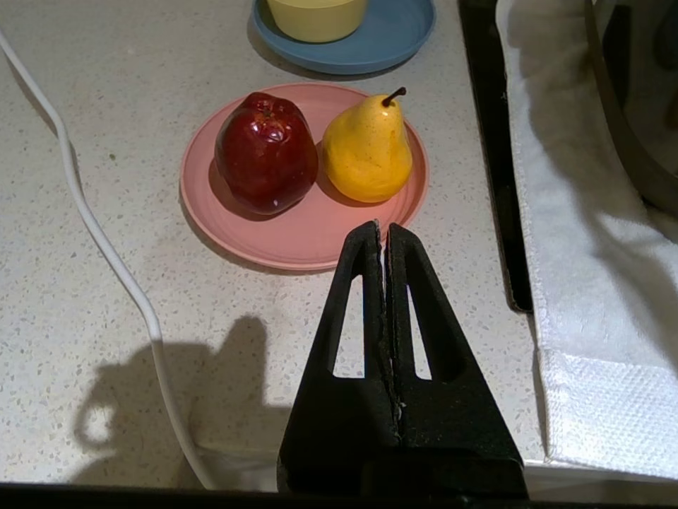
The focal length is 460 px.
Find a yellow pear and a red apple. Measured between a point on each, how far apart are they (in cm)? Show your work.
Yellow pear: pixel (367, 154), depth ≈ 33.3 cm
Red apple: pixel (266, 158), depth ≈ 31.5 cm
Difference in the image plane ≈ 7.1 cm
Depth difference = 33.3 - 31.5 = 1.8 cm
Total distance = √(difference in the image plane² + depth difference²) = √(7.1² + 1.8²) = 7.3 cm
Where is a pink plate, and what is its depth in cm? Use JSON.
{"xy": [292, 241], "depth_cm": 35.7}
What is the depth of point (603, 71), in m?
0.381
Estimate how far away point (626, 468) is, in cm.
28.5
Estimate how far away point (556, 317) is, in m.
0.327
